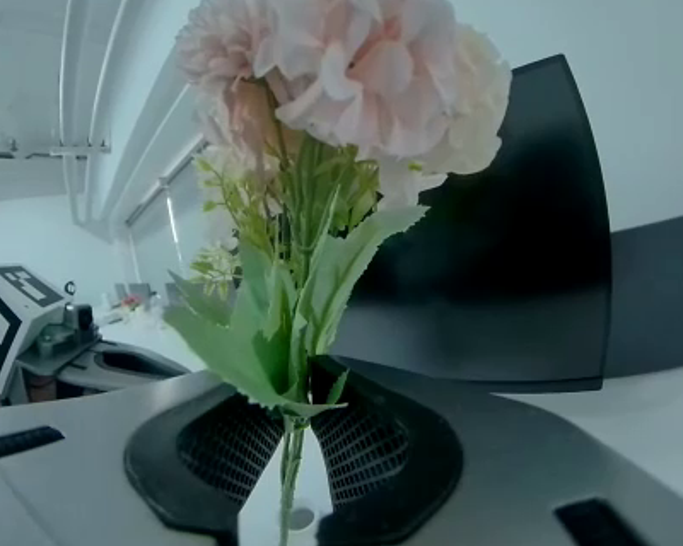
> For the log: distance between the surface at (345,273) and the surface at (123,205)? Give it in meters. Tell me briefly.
Going straight from the surface at (345,273) to the surface at (123,205) covers 2.944 meters.
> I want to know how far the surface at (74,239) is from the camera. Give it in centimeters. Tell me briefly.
The range from the camera to the surface at (74,239) is 213.8 centimeters.
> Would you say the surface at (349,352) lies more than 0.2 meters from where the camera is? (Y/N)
Y
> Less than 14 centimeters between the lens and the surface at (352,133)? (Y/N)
Y
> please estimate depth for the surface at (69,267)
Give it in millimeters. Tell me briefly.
Looking through the camera, the surface at (69,267) is about 2080 millimeters away.
